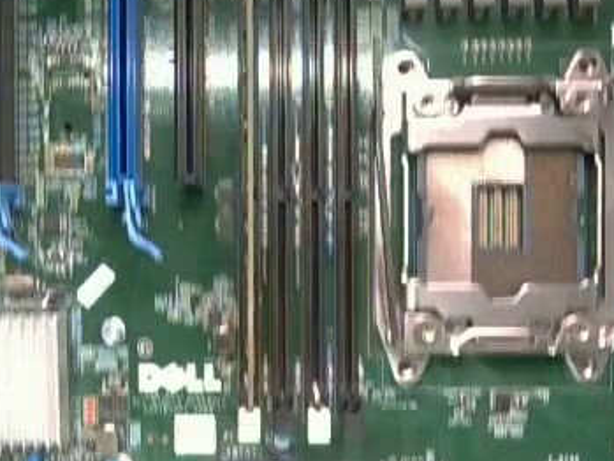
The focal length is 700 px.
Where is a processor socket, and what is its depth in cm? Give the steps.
Location: (504, 217)
Edges: (500, 78), (500, 352)
Span in the image = 352 - 78 = 274 px
True span ≈ 8.4 cm
Depth = focal length × true span / span in the image = 700 × 8.4 / 274 = 21.5 cm
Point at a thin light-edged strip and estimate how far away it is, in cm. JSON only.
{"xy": [248, 166], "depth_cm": 21.8}
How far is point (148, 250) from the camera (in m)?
0.206
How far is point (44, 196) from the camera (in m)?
0.223
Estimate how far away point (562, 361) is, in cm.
21.6
